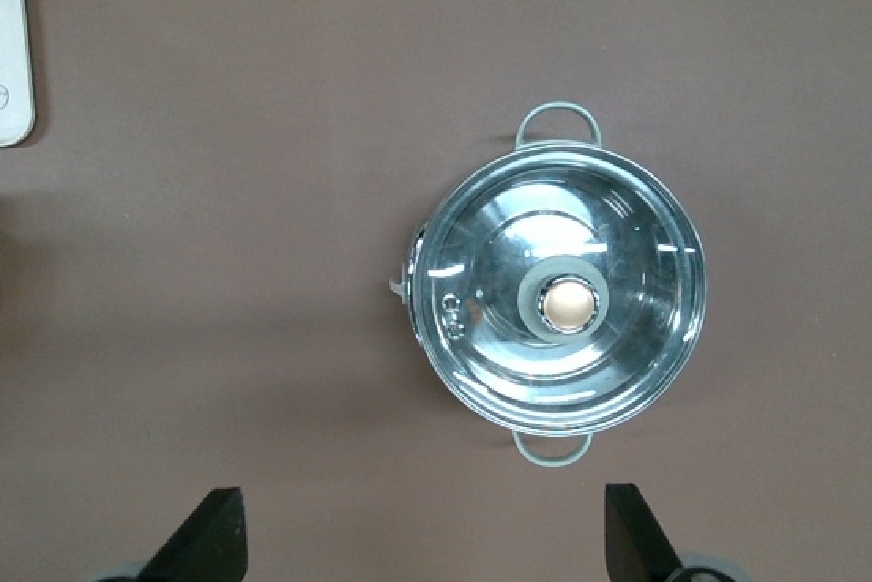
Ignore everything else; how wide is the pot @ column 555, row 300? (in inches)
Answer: Around 9.8 in, I'd say.
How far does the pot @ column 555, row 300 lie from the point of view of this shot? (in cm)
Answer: The camera is 45.3 cm from the pot @ column 555, row 300.
